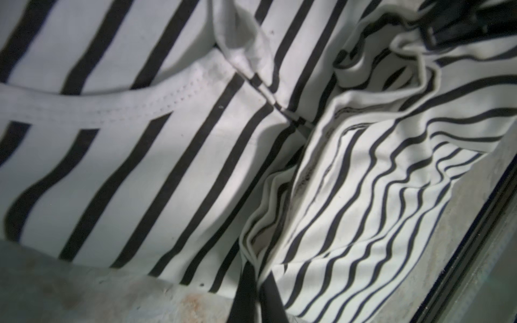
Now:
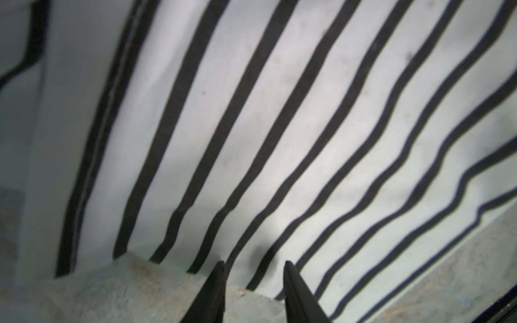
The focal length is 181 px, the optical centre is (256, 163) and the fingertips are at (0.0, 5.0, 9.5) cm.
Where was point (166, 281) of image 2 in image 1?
[209, 313]
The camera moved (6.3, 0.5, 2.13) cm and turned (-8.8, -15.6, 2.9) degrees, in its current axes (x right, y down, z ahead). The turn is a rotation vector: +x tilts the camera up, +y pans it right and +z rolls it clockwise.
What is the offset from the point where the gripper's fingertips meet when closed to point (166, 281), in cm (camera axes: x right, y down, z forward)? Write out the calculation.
In image 1: (209, 313)
Lens distortion: small
With the camera's turn undone = (209, 313) rotated by (8.8, 15.6, -2.9) degrees = (267, 269)
Parallax in x = 267 − 166 = 101 px
Pixels from centre = 267 − 256 = 11 px
Depth = (focal length × move right − pixels from centre × move ahead) ÷ parallax = (181 × 6.3 − 11 × 2.13) ÷ 101 = (1140.3 − 23.43) ÷ 101 = 1116.87 ÷ 101 = 11.1 cm
Right of the camera ≈ -5.5 cm
Down from the camera ≈ 6.8 cm
From the fingertips = (right, down, depth) − fingertips = (-5.5, 6.8, 11.1) − (0.0, 5.0, 9.5) = (-5.5, 1.8, 1.6) cm
Would closing now pinch that exact spot? no
